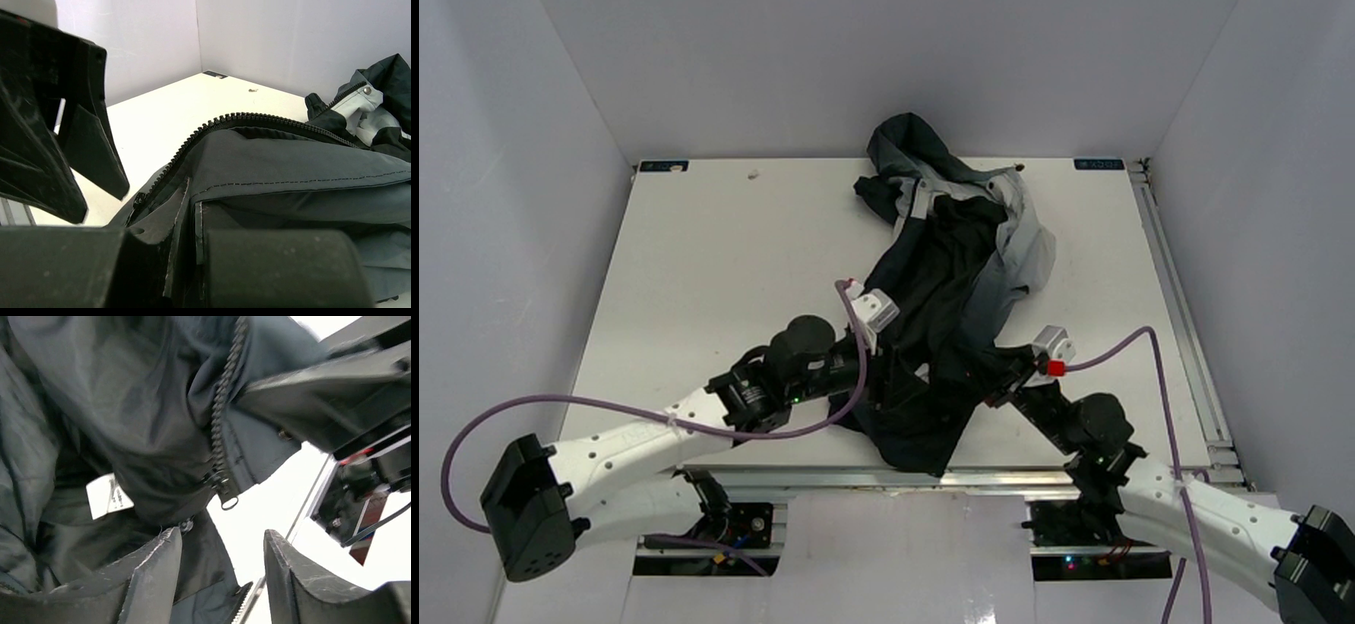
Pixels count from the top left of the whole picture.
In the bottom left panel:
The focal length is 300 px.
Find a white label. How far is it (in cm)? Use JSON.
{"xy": [108, 494], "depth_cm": 27.6}
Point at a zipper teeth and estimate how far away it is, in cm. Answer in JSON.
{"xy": [222, 400], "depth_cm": 14.6}
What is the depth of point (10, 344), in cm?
21.8
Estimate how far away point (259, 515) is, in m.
0.381
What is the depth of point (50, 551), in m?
0.239
